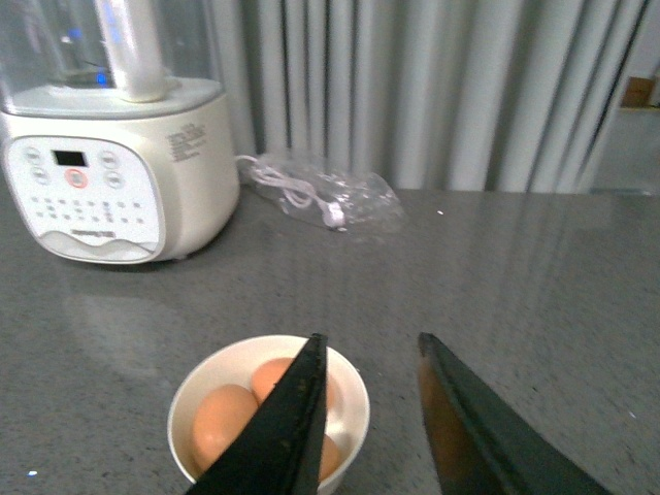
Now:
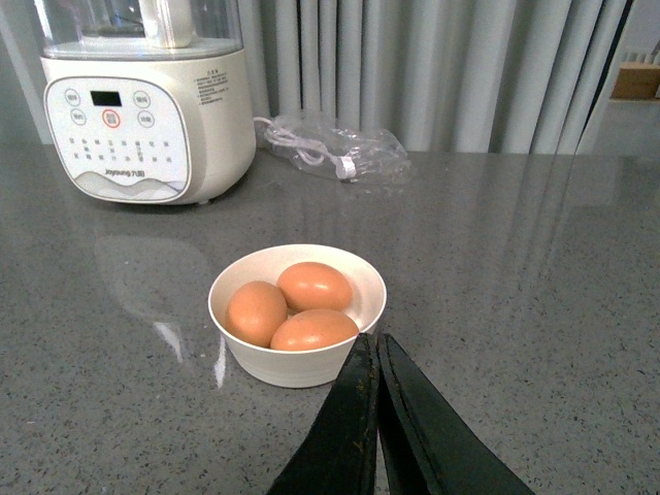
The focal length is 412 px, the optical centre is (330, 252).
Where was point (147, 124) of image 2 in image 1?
[116, 185]
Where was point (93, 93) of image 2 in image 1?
[56, 152]
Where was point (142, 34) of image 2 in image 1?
[112, 84]
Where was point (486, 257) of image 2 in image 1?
[480, 330]
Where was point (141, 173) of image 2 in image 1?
[111, 234]
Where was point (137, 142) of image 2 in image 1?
[105, 203]
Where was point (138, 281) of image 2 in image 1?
[102, 364]
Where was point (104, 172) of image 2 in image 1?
[71, 232]
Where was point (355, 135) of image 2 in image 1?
[343, 182]
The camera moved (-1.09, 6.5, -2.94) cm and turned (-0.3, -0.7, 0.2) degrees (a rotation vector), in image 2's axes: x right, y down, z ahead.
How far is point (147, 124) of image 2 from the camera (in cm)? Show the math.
In image 1: (116, 185)
Lens distortion: small
Corrected for the turn = (116, 185) rotated by (0.3, 0.7, -0.2) degrees = (122, 184)
Shift in y = 184 - 124 = 60 px
Pixels from centre = 184 - 252 = -68 px
Depth = (focal length * move down - pixels from centre * move ahead) / shift = (412 * 6.5 - (-68) * (-2.94)) / 60 = (2678 - 199.92) / 60 = 2478.08 / 60 = 41.3 cm
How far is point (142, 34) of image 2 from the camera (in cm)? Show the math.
In image 1: (112, 84)
Lens distortion: small
Corrected for the turn = (112, 84) rotated by (0.3, 0.7, -0.2) degrees = (117, 83)
Shift in y = 83 - 34 = 49 px
Pixels from centre = 83 - 252 = -169 px
Depth = (focal length * move down - pixels from centre * move ahead) / shift = (412 * 6.5 - (-169) * (-2.94)) / 49 = (2678 - 496.86) / 49 = 2181.14 / 49 = 44.5 cm
